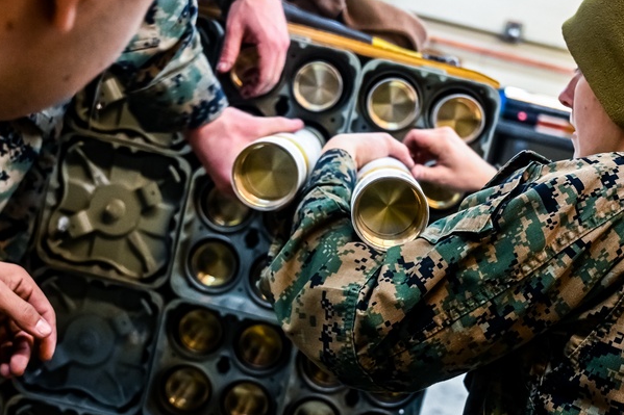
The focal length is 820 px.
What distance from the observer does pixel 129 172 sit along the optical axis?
2.02 metres

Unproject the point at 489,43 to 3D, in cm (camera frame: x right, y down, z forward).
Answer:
(107, -99, 496)

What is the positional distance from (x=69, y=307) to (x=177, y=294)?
0.29m

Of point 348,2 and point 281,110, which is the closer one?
point 281,110

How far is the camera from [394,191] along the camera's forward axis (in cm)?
146

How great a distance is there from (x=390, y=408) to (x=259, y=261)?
47cm

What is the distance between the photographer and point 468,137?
195cm

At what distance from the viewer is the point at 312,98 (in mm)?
1966

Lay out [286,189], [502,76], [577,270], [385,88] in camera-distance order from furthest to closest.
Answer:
[502,76] > [385,88] > [286,189] > [577,270]

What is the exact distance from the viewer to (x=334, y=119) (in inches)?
77.5

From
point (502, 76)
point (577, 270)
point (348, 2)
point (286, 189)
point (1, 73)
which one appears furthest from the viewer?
point (502, 76)

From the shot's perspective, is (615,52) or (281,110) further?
(281,110)

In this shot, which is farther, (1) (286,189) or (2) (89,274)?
(2) (89,274)

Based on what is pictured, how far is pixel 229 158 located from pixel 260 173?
9.7 inches

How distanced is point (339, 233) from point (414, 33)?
124 cm

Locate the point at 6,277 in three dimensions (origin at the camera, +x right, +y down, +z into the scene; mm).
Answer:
(-492, 113, 1328)

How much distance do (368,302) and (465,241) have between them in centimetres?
17

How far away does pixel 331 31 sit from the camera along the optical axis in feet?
7.16

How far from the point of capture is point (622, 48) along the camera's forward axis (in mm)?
1264

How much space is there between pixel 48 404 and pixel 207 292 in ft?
1.59

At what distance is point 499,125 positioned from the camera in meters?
3.17

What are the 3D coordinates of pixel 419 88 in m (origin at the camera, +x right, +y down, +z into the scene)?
(0.26, -0.28, 1.96)

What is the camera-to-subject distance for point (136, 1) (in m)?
0.72
